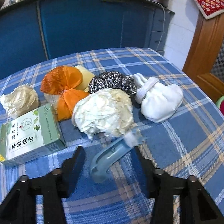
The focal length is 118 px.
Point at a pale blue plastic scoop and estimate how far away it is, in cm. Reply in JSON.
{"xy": [109, 157], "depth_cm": 12.0}
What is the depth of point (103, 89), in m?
0.120
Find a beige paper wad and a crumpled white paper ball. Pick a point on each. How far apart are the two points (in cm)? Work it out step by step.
Beige paper wad: at (20, 100), depth ≈ 11.6 cm
Crumpled white paper ball: at (104, 111), depth ≈ 10.6 cm
Offset in the image plane ≈ 10.8 cm
Depth offset = 11.6 - 10.6 = 1.0 cm
Distance = √(offset in the image plane² + depth offset²) = √(10.8² + 1.0²) = 10.8 cm
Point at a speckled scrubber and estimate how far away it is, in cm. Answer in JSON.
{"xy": [111, 81], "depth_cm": 14.2}
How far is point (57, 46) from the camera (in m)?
0.415
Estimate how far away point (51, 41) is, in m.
0.378
